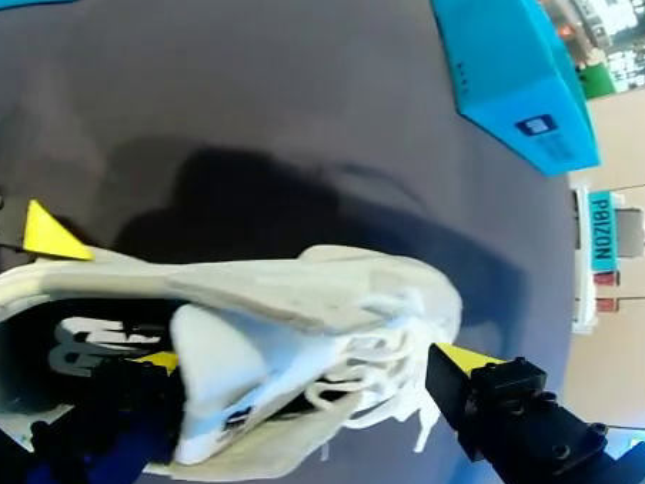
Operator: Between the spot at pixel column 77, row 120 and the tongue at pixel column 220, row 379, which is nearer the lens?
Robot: tongue at pixel column 220, row 379
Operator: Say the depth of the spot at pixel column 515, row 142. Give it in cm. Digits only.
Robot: 36.8
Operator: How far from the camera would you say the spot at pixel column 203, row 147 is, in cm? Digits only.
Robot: 16.7
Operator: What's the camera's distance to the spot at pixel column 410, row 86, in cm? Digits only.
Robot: 27.1
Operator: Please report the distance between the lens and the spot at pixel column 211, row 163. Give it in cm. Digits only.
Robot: 17.0
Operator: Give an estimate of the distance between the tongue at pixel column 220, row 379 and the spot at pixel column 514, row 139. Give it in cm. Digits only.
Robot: 46.4
